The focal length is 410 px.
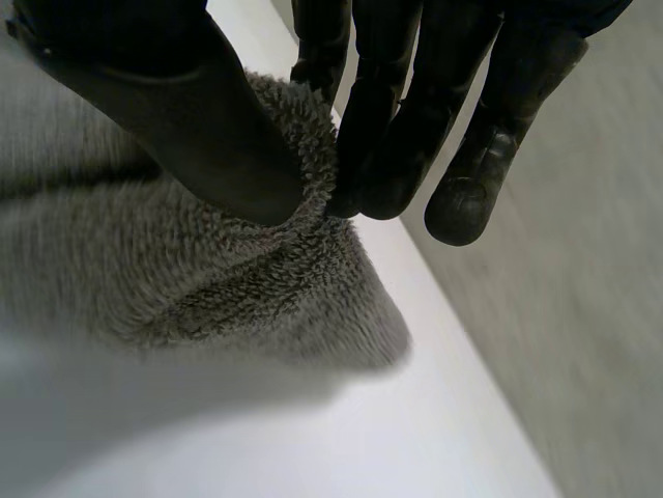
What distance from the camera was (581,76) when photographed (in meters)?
0.546

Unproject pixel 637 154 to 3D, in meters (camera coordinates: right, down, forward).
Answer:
(0.397, -0.117, 0.518)

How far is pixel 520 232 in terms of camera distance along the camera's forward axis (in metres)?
0.593

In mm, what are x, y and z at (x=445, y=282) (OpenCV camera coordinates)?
(189, 59, 653)

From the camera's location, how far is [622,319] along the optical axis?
53.3 centimetres

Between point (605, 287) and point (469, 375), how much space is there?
215mm

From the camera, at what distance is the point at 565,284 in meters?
0.566

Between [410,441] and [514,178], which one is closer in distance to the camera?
[410,441]

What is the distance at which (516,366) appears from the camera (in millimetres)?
602

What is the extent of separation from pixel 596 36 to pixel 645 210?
0.238 metres

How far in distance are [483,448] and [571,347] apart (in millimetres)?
212

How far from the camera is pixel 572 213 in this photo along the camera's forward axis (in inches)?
21.96

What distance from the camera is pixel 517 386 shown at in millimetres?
602

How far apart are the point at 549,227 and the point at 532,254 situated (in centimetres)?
4.4

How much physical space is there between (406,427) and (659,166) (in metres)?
0.457

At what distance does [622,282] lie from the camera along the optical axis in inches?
20.92

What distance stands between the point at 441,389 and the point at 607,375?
0.263 m

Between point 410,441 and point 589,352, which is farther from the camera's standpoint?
point 589,352

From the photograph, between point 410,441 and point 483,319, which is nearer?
point 410,441

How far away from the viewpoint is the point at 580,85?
54.7 cm

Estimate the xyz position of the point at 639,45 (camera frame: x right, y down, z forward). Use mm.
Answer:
(396, -254, 513)
